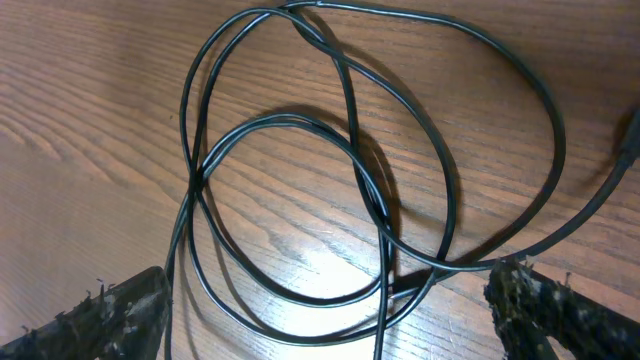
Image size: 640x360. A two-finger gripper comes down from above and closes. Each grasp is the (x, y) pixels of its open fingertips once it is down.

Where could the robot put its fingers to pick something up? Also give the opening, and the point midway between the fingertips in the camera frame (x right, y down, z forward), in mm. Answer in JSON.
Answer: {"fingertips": [[209, 300], [228, 279]], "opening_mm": 26, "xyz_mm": [-74, 84, 244]}

